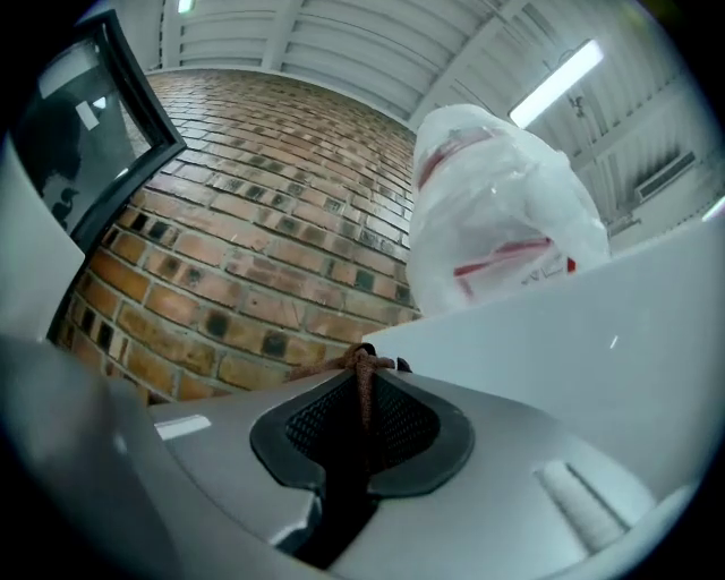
From the camera, how far is the brown cloth at pixel column 363, row 386? Tell me briefly. It's roughly 10.4cm from the lens.
What's the depth of point column 320, row 307 in this frame? Tell me briefly. Depth: 32.6cm.
Estimate the camera's range to point column 429, row 252. Tell me briefly. Close to 18.2cm.
Need to know the nearer one: point column 307, row 381 or point column 290, row 276. Tell me briefly. Point column 307, row 381 is nearer.
What is the distance between the camera and point column 310, row 203? Tell me briefly. Its depth is about 40.4cm.
Find the depth of point column 400, row 136. Tell me briefly. Maybe 90.9cm.
How far away from the viewer does point column 215, row 261 sit? Tell me briefly. About 26.1cm from the camera.
